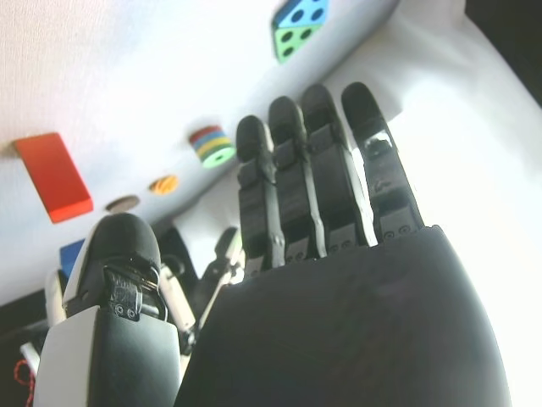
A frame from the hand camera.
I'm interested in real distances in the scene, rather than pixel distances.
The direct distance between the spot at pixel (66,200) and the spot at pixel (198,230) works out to 0.544 m.
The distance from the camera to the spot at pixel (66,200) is 0.197 m.
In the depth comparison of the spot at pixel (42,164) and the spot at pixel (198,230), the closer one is the spot at pixel (42,164).
